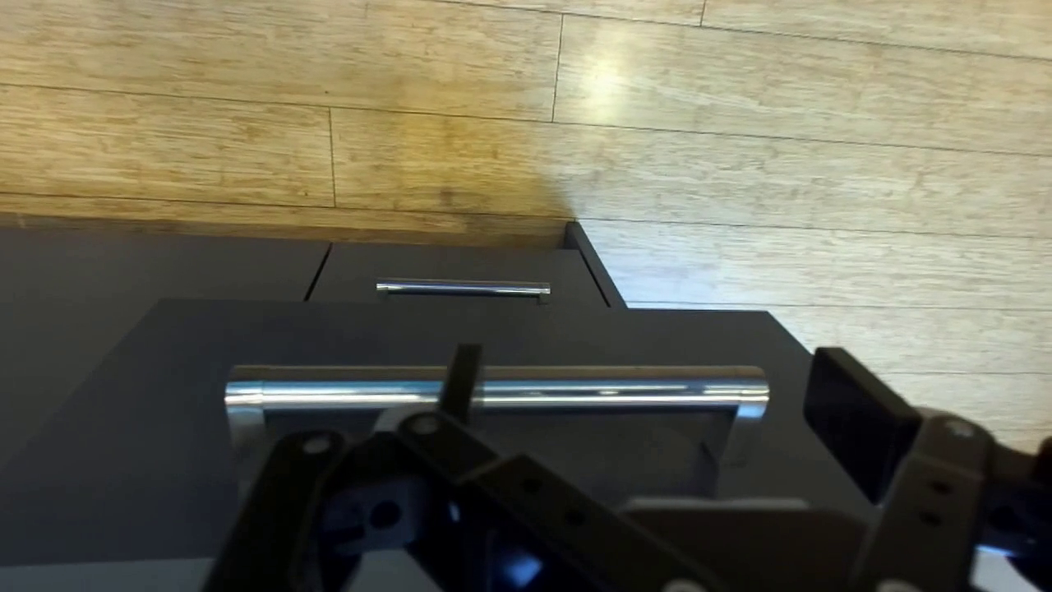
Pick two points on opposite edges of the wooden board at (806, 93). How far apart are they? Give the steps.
Actual span ≈ 13.0 cm
Endpoints: (803, 137), (810, 38)
Apparent span = √((810 − 803)² + (137 − 38)²) = 99 px
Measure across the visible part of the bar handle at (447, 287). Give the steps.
Actual span ≈ 17.3 cm
Endpoints: (375, 285), (550, 292)
Apparent span = √((550 − 375)² + (292 − 285)²) = 175 px
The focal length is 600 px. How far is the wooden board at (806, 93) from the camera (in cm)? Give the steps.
Depth = focal length × actual span ÷ apparent span = 600 × 13.0 ÷ 99 = 78.8 cm
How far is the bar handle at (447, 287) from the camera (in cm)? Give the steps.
Depth = focal length × actual span ÷ apparent span = 600 × 17.3 ÷ 175 = 59.3 cm
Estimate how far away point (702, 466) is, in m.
0.286
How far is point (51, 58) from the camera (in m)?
0.716
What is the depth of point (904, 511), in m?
0.086
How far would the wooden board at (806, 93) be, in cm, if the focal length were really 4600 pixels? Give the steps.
Depth = focal length × actual span ÷ apparent span = 4600 × 13.0 ÷ 99 = 604.0 cm
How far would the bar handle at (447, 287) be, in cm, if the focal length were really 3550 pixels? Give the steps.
Depth = focal length × actual span ÷ apparent span = 3550 × 17.3 ÷ 175 = 350.9 cm
